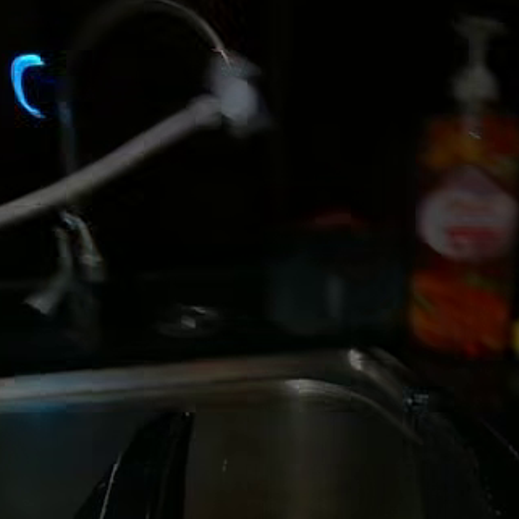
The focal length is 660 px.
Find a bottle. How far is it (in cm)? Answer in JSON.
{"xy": [468, 209], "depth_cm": 57.3}
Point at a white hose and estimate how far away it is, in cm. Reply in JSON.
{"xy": [202, 112], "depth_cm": 52.0}
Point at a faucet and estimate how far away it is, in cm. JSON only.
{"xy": [80, 270], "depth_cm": 59.7}
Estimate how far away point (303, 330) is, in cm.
67.9
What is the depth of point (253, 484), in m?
0.66
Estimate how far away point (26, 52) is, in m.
0.62
